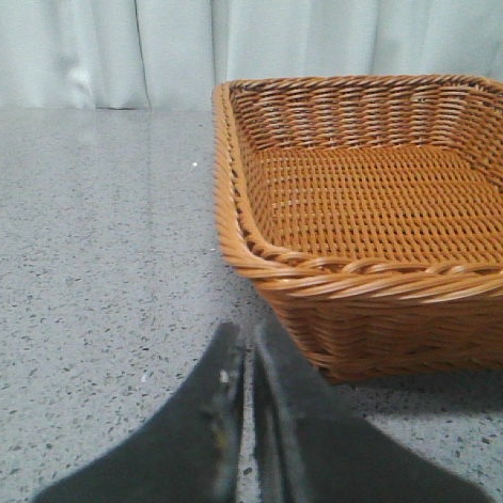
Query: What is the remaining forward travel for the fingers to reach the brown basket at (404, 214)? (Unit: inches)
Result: 9.0 in along the approach axis.
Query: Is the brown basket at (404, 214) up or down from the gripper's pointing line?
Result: Shift down.
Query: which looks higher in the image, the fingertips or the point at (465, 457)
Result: The fingertips are higher in the image.
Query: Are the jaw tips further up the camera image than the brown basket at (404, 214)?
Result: No.
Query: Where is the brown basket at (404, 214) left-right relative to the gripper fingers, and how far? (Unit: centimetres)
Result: Just about 10.6 cm to the right.
